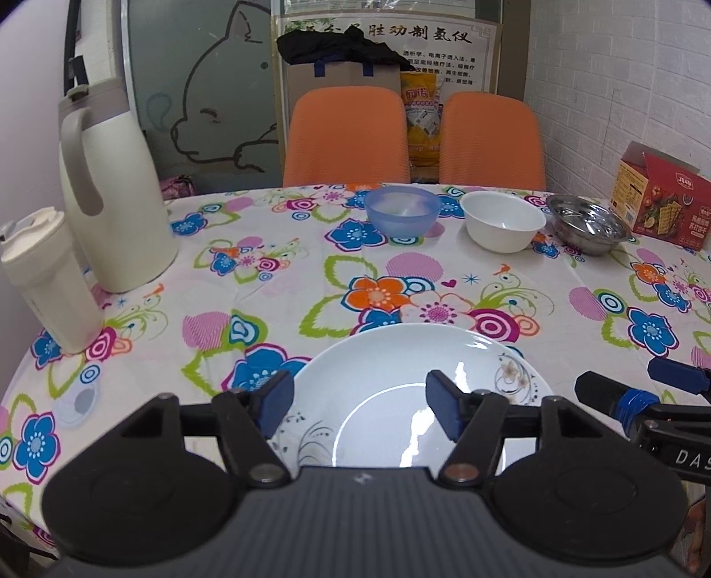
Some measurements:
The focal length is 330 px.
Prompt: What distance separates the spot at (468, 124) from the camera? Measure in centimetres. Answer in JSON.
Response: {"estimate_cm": 88.9}

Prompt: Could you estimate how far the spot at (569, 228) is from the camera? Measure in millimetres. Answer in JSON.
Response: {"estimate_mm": 385}

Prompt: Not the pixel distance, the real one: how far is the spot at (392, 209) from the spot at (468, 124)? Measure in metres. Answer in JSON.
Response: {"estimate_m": 0.656}

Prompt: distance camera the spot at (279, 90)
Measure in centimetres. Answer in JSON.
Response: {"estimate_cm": 115.1}

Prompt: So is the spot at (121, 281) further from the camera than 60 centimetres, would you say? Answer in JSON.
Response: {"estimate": false}

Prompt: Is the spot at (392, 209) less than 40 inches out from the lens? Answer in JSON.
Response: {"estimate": true}

